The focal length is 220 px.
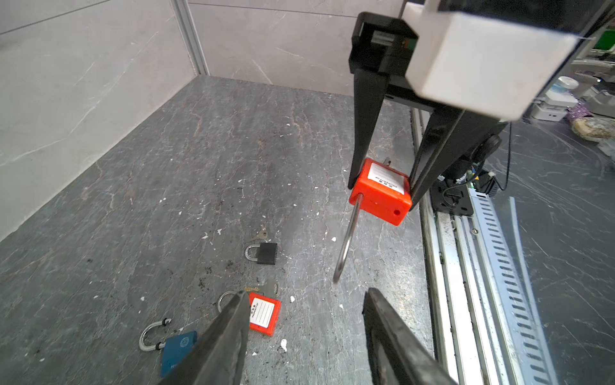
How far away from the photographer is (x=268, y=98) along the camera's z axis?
65.8 cm

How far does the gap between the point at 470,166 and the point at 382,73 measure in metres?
0.400

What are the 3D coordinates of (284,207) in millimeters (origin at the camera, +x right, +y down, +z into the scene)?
(-43, 45, 416)

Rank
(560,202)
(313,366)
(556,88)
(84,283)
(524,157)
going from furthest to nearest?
1. (556,88)
2. (524,157)
3. (560,202)
4. (84,283)
5. (313,366)

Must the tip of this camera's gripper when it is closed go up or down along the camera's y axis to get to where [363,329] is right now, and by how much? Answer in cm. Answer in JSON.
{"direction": "down", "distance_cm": 13.6}

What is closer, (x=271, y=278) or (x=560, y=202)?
(x=271, y=278)

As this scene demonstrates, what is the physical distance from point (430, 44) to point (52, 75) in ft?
2.129

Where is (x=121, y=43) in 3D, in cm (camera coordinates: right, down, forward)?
(-45.0, -31.2, 52.0)

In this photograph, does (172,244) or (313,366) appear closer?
(313,366)

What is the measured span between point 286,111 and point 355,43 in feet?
1.643

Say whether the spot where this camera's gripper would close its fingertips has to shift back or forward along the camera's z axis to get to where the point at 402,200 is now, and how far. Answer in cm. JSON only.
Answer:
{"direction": "forward", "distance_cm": 4.9}

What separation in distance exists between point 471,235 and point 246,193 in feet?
1.387

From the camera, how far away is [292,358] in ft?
0.899

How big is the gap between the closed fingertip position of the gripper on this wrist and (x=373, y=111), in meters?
0.111

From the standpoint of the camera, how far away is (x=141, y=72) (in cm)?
57.7

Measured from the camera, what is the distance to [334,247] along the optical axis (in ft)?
1.200

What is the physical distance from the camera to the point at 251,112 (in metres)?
0.615

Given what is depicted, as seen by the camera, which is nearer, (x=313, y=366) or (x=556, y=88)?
(x=313, y=366)

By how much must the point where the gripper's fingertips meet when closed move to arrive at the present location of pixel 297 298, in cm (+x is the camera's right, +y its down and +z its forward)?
(-1.4, 10.9, 22.4)

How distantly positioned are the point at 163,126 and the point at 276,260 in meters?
0.471

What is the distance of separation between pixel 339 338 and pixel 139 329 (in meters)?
0.270

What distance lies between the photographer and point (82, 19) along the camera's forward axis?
444 millimetres

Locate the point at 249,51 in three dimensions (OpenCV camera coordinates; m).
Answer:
(-0.191, -0.406, 0.718)

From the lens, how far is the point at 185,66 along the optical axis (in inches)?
28.23

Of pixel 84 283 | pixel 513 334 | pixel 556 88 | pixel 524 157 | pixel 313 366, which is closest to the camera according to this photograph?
pixel 313 366

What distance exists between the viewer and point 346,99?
2.164 feet

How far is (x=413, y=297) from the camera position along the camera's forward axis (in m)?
0.319
